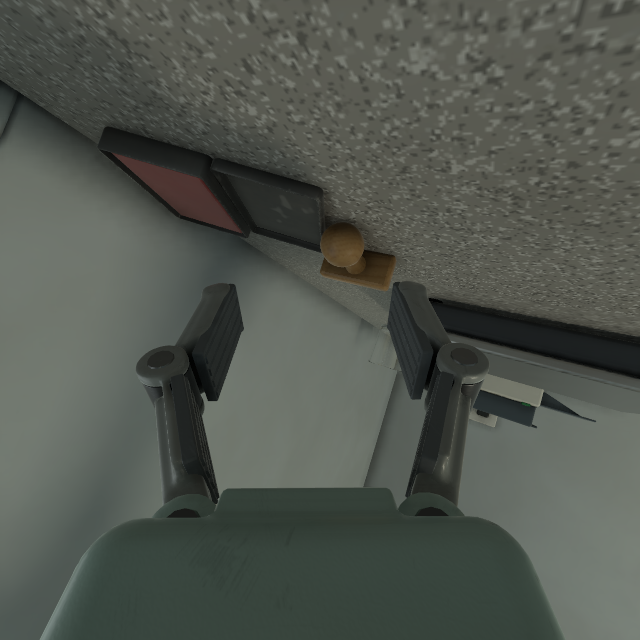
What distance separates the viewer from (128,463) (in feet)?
1.06

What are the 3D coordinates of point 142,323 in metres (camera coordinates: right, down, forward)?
(-0.166, 0.003, 0.301)

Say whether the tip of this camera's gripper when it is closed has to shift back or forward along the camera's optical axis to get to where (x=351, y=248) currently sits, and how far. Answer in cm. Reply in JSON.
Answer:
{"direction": "forward", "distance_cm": 8.5}

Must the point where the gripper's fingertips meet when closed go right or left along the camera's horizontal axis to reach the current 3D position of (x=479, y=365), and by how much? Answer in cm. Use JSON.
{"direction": "right", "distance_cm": 4.9}

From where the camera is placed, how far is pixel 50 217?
22.5 cm

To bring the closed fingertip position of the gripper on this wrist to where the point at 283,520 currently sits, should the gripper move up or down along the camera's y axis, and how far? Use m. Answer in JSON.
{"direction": "down", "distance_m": 0.034}

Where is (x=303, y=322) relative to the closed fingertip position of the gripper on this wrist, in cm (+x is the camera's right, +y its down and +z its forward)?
(-2.6, 0.5, 41.0)

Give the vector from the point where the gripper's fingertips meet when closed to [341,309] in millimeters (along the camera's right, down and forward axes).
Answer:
(46, -21, 526)

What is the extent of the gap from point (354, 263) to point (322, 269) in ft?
0.17

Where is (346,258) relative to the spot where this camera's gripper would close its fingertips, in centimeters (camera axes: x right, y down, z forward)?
(2.1, -4.2, 8.9)

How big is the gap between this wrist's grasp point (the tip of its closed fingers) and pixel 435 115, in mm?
87

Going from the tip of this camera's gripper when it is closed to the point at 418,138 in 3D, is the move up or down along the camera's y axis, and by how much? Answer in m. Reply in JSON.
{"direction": "up", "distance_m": 0.072}

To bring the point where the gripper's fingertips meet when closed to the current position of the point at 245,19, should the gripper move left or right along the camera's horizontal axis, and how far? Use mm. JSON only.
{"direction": "left", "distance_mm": 21}

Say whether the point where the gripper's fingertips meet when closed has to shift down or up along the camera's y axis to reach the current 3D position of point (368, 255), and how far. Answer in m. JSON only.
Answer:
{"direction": "up", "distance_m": 0.054}

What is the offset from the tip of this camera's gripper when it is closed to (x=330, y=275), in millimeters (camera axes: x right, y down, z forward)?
(12, -39, 147)

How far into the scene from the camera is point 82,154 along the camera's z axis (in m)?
0.23

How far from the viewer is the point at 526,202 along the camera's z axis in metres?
0.15

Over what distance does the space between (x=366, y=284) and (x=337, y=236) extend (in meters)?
0.07

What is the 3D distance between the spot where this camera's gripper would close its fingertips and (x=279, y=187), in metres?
0.10
